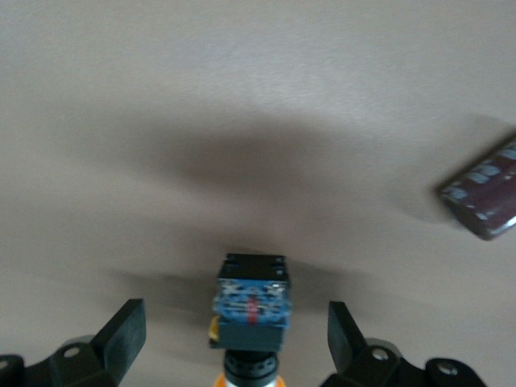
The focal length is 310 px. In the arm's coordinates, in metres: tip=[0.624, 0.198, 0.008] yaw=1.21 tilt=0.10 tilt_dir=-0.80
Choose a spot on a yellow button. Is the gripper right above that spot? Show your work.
Yellow button: pixel (214, 329)
Spot straight below the gripper: (239, 308)
Gap right in the picture: about -0.012 m
Gap up in the picture: about -0.007 m
Picture right, in the arm's axes = (cos(yaw), sin(yaw)) = (cos(1.21), sin(1.21)) = (0.353, 0.936)
Picture up, in the arm's axes = (-sin(yaw), cos(yaw)) = (-0.936, 0.353)
Move = gap right * picture right + gap up * picture up = -0.012 * (0.353, 0.936) + (-0.007) * (-0.936, 0.353) = (0.002, -0.014) m
Goal = tip + move = (0.624, 0.198) + (0.002, -0.014) = (0.626, 0.184) m
Length of the move = sqrt(0.002^2 + (-0.014)^2) = 0.014 m
Lined up (within 0.02 m)? 0.014 < 0.02, so yes
